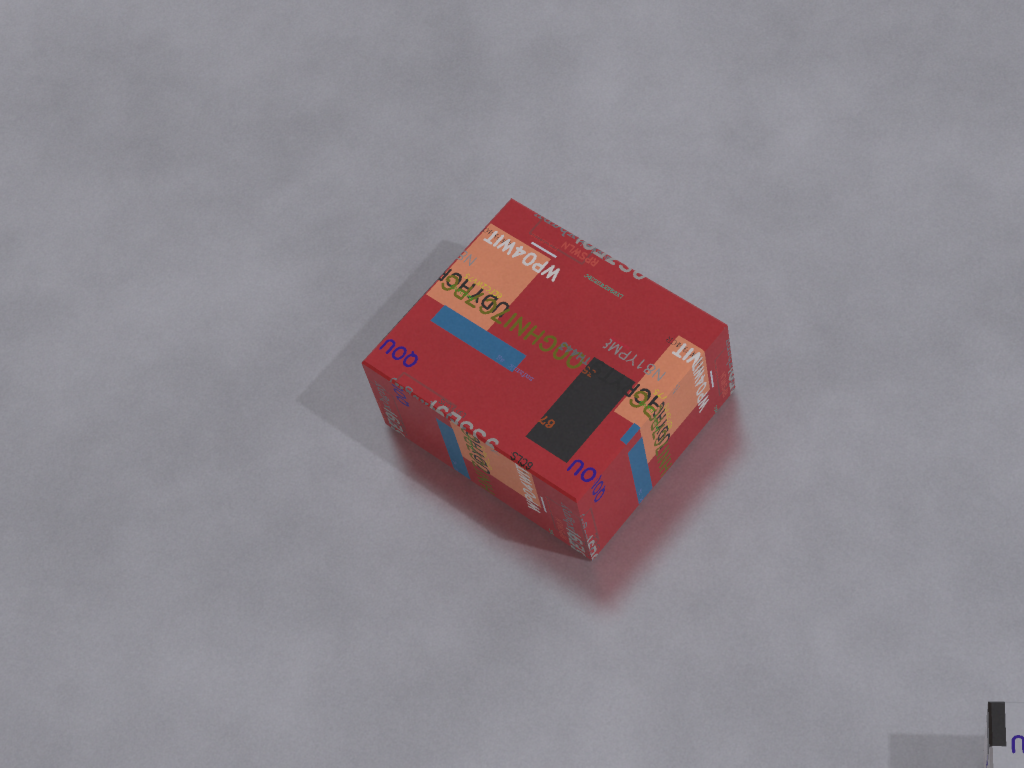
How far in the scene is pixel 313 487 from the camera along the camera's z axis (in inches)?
26.66

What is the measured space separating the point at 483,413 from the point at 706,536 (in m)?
0.075

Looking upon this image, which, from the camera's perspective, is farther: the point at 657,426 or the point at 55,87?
the point at 55,87

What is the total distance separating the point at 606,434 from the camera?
0.628 meters

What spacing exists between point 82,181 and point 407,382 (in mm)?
169

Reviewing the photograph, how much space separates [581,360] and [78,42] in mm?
250

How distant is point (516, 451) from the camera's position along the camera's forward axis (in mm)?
629

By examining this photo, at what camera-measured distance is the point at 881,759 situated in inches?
23.90

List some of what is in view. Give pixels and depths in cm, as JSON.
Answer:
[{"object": "box", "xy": [552, 376], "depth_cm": 64.0}]

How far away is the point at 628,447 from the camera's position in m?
0.628

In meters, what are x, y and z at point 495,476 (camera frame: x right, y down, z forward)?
(-0.005, 0.027, 0.650)

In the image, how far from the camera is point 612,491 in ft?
2.084

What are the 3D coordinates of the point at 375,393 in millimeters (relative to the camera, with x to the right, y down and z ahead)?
(-41, 3, 667)

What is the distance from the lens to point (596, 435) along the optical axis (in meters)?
0.628

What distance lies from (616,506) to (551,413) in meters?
0.034

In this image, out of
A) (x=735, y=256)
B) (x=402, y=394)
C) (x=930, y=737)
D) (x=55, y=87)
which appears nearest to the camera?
(x=930, y=737)

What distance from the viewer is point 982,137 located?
0.706m

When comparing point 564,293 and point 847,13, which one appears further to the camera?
point 847,13
